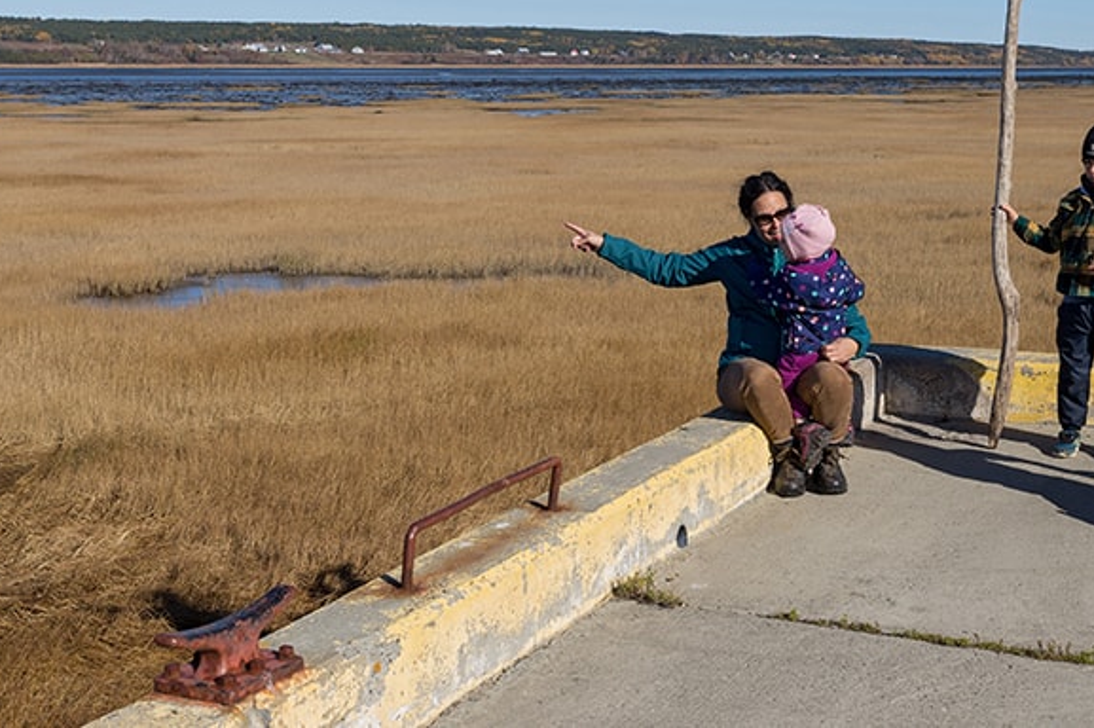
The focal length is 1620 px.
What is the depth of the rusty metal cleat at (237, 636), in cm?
373.2
